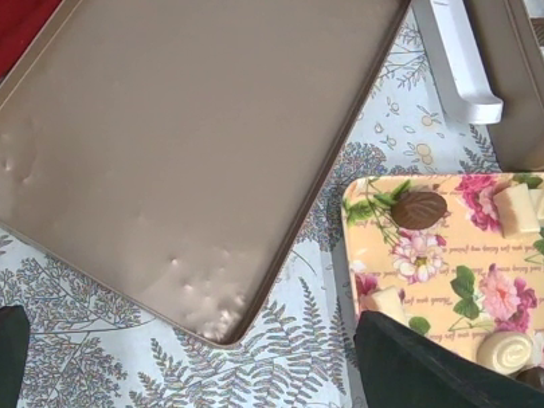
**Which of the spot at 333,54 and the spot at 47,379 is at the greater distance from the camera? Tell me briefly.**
The spot at 333,54, by depth.

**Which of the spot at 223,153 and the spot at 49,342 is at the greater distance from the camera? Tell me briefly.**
The spot at 223,153, by depth.

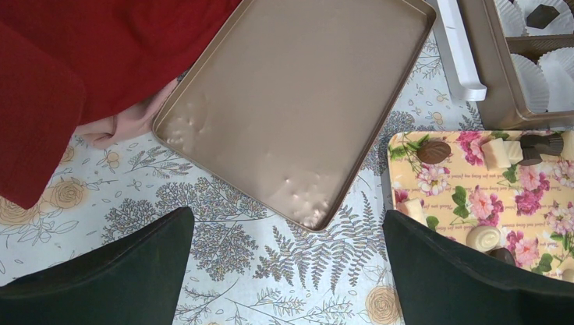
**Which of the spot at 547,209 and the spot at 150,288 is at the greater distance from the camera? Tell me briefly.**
The spot at 547,209, by depth.

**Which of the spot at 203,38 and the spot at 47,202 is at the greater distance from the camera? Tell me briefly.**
The spot at 203,38, by depth.

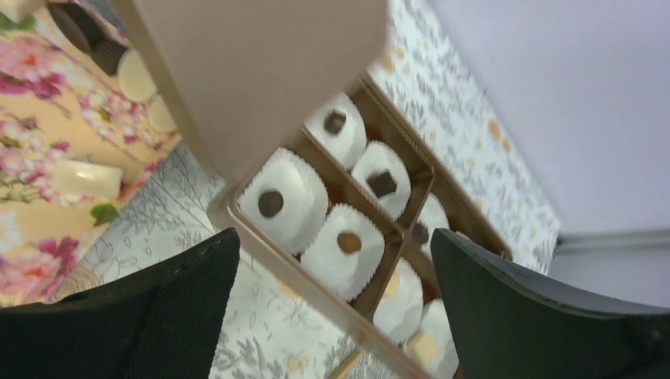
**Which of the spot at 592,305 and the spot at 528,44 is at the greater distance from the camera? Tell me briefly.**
The spot at 528,44, by depth.

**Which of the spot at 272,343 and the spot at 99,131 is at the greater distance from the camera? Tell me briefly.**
The spot at 272,343, by depth.

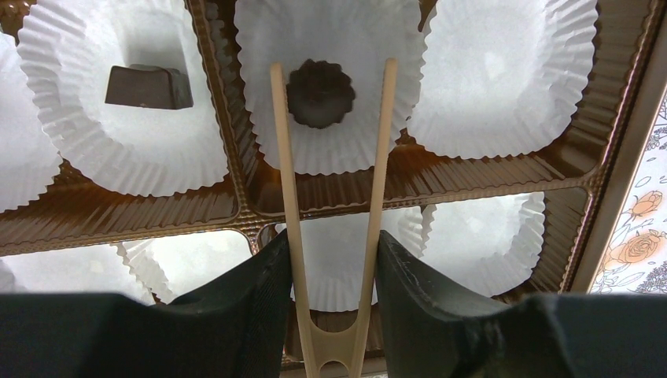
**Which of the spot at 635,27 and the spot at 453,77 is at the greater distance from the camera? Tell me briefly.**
The spot at 453,77, by depth.

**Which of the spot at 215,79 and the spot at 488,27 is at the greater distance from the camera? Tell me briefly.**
The spot at 488,27, by depth.

